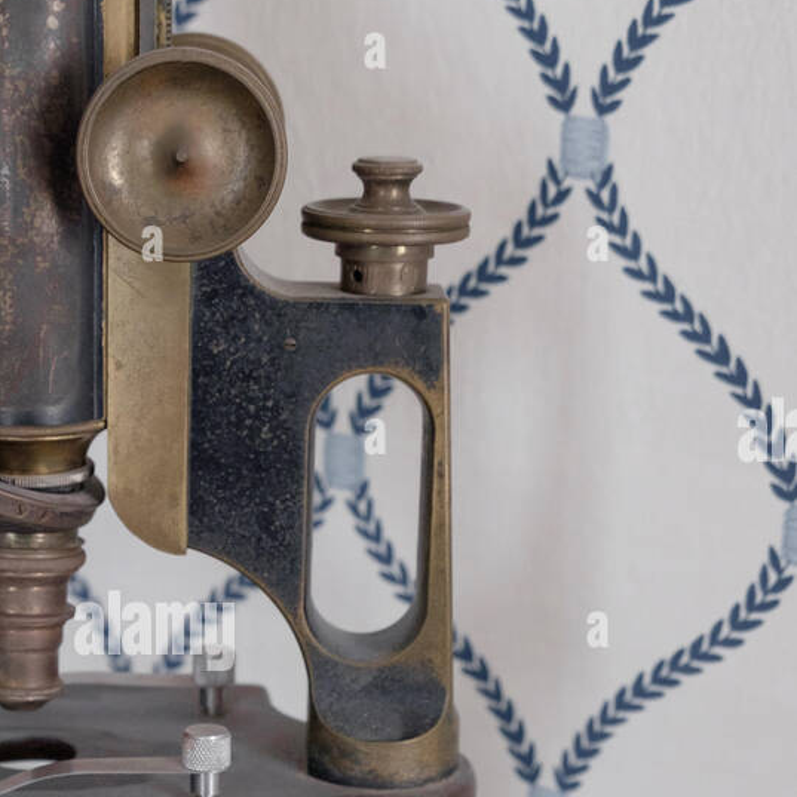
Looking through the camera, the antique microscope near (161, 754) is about 65.1 centimetres away.
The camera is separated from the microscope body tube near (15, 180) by 59.2 centimetres.
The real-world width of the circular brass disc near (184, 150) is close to 4.0 centimetres.
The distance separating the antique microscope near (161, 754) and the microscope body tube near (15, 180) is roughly 12.4 centimetres.
